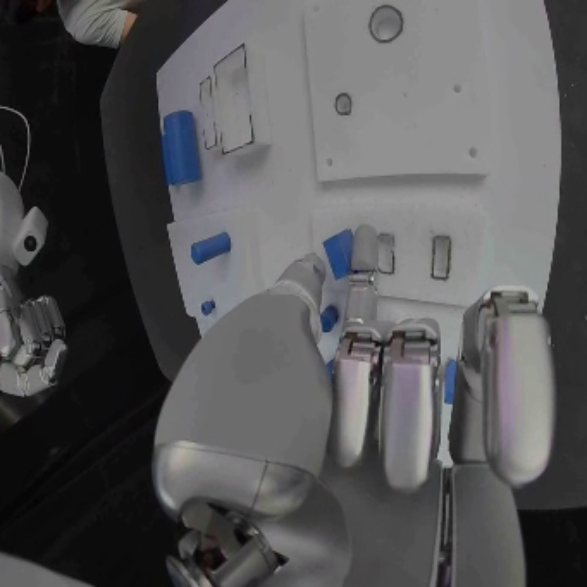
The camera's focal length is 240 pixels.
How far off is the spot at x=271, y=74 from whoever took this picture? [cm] Depth: 15.7 cm.
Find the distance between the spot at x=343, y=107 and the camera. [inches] Looks like 5.1 in.
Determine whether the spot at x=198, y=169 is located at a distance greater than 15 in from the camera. No.
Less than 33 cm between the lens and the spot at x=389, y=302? Yes.
